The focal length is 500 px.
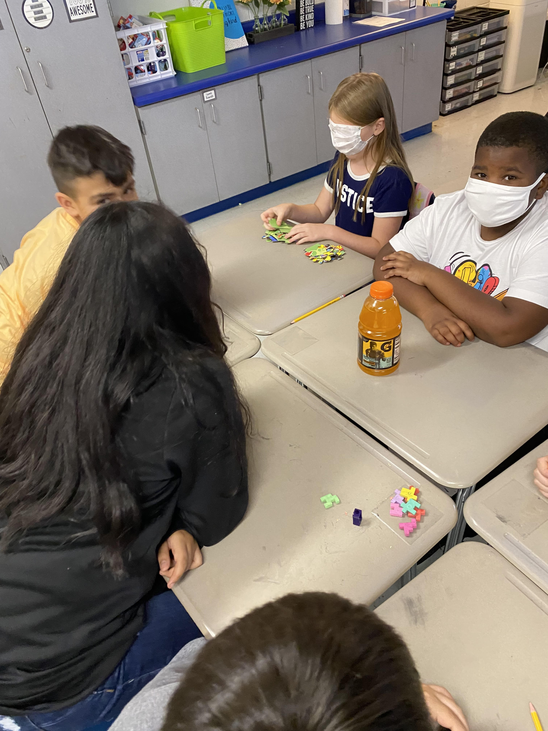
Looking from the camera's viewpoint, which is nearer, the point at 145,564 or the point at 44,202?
the point at 145,564

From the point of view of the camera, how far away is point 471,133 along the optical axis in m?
4.50

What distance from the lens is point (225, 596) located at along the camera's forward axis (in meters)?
0.90

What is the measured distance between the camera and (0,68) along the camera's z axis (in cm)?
264

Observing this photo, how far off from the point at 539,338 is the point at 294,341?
0.64 m

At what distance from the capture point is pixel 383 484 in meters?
1.04

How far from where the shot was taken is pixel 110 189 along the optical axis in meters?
1.60

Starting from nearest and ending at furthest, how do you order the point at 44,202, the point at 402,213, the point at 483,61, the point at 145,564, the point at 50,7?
the point at 145,564
the point at 402,213
the point at 50,7
the point at 44,202
the point at 483,61

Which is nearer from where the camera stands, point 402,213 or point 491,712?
point 491,712

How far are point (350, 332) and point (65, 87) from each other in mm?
2498

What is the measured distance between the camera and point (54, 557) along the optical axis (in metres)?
0.83

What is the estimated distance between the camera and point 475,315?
4.26 ft

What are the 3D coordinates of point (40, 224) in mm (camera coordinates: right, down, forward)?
(-791, -477, 1697)

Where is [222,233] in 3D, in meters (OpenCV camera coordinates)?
(-0.20, -0.53, 2.00)

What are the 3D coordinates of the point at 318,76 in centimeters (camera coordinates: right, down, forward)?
(32, -208, 362)

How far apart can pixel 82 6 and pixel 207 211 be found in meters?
1.44

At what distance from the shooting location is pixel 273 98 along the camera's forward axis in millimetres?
3518

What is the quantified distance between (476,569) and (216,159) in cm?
329

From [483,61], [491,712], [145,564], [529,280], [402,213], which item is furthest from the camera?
[483,61]

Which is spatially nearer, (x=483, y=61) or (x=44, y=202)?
(x=44, y=202)

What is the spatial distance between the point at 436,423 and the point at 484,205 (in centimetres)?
61

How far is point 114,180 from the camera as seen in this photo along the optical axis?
160cm

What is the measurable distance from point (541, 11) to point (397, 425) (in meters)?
5.57
